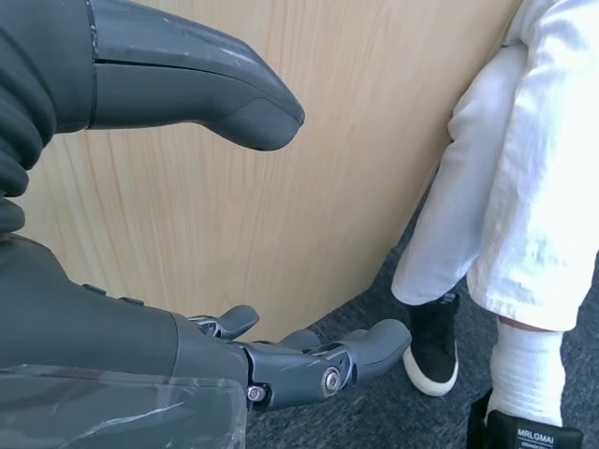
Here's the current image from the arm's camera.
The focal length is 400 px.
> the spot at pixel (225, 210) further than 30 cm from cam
Yep.
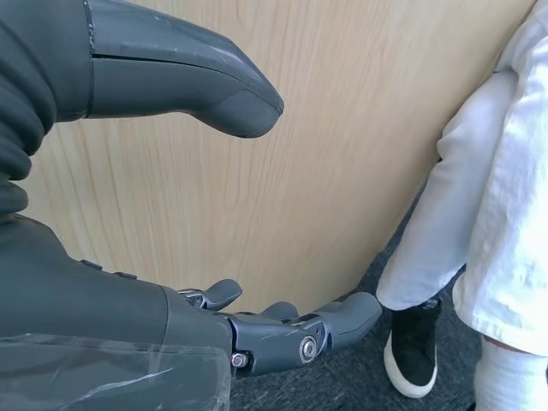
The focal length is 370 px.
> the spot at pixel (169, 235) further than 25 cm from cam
Yep.
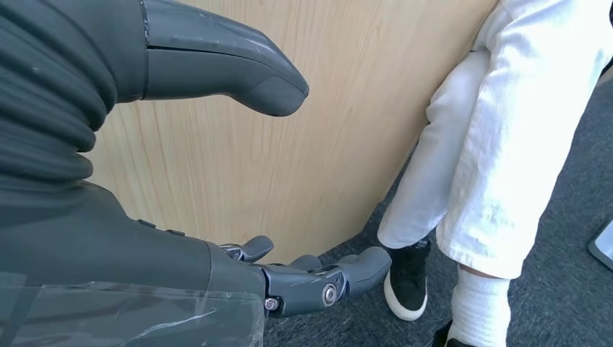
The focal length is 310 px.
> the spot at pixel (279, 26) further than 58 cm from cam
Nope.
